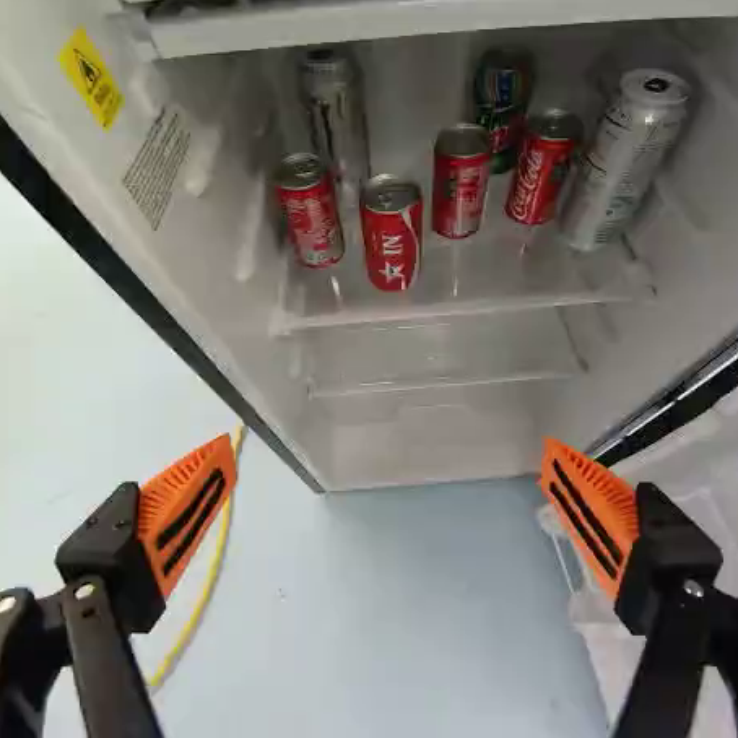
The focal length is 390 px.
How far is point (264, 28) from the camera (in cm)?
19.6
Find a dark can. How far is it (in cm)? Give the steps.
Location: (304, 194)
Edge pixels: (285, 216), (335, 203)
Apparent size = sqrt((335 - 285)^2 + (216 - 203)^2) = 52 px
Actual size ≈ 5.1 cm
Distance = focal length * actual size / apparent size = 390 * 5.1 / 52 = 38.2 cm
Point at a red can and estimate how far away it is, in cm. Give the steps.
Location: (392, 200)
Edge pixels: (391, 176), (391, 290)
Apparent size = 290 - 176 = 114 px
Actual size ≈ 10.7 cm
Distance = focal length * actual size / apparent size = 390 * 10.7 / 114 = 36.6 cm
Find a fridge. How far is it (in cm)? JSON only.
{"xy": [197, 86], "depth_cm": 26.9}
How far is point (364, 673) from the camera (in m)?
0.549
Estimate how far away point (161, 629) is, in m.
0.586
